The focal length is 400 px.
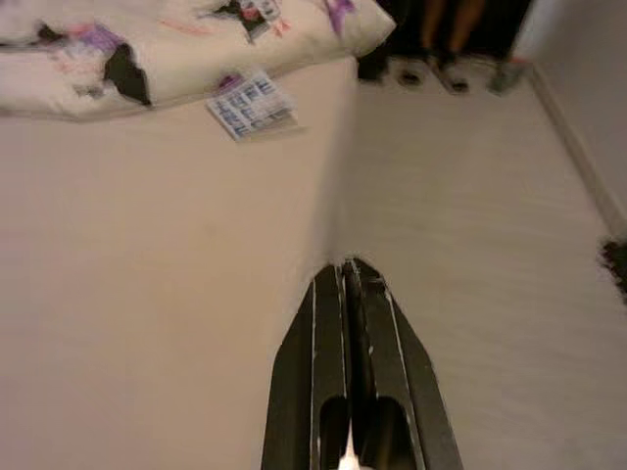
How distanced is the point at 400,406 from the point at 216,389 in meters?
0.392

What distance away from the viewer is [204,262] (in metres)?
0.527

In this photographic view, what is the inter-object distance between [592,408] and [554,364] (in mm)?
107

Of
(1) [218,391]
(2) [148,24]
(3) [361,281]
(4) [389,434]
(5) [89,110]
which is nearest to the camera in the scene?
(4) [389,434]

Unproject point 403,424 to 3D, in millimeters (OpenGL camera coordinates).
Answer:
(15, -32, -67)

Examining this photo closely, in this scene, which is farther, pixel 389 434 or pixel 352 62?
pixel 352 62

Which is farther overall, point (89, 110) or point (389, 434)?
point (89, 110)

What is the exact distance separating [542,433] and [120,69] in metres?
1.116

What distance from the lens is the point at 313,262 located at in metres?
0.558

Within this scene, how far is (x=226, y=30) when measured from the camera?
89.4cm

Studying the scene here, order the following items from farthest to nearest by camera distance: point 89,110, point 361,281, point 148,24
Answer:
point 148,24 > point 89,110 > point 361,281

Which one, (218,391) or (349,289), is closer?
(349,289)

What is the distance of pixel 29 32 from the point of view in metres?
0.888

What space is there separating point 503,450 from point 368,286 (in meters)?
0.926

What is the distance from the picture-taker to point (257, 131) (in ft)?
2.447

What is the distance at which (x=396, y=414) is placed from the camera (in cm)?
6.8

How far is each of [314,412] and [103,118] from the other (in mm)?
814

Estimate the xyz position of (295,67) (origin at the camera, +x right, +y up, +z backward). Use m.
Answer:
(-0.050, 0.408, -0.978)

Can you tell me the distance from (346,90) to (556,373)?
81.6 cm

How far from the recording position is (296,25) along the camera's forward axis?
0.949 m

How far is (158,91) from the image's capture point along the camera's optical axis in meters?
0.789

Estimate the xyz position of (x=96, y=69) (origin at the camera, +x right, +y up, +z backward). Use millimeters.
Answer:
(-414, 313, -757)

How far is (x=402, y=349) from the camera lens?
0.076m
